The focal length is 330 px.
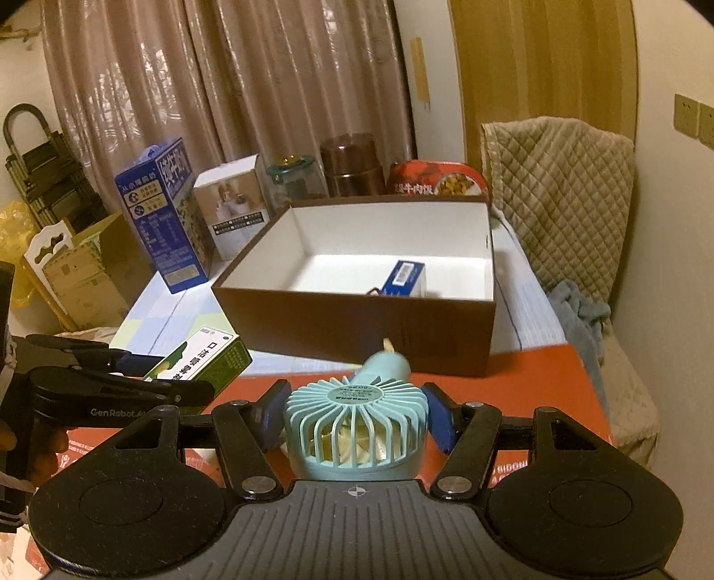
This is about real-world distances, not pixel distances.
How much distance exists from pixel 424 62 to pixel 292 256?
2.379 feet

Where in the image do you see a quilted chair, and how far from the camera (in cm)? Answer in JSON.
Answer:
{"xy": [558, 192], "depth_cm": 60.9}

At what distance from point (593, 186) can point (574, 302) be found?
10.90 inches

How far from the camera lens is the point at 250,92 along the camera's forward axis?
1184 millimetres

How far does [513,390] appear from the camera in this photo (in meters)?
0.34

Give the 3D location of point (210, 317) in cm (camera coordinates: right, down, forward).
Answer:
(-25.6, 1.5, 54.7)

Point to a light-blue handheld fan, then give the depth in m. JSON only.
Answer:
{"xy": [357, 428], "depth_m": 0.109}

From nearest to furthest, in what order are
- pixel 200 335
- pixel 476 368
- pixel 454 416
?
pixel 454 416 < pixel 200 335 < pixel 476 368

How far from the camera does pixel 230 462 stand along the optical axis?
0.06m

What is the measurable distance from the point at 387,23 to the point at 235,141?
2.794ft

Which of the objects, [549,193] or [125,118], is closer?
[549,193]

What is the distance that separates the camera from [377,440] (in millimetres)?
106

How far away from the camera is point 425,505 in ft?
0.17

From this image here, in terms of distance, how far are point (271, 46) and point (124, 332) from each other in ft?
4.31

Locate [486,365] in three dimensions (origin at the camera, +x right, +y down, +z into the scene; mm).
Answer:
(145, 63, 349)

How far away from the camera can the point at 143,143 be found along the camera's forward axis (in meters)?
1.30

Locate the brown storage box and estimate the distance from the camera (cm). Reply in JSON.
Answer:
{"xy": [357, 330], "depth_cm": 36.7}

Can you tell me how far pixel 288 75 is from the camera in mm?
1171

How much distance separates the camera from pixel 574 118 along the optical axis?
1.718ft

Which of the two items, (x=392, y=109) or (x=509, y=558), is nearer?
(x=509, y=558)
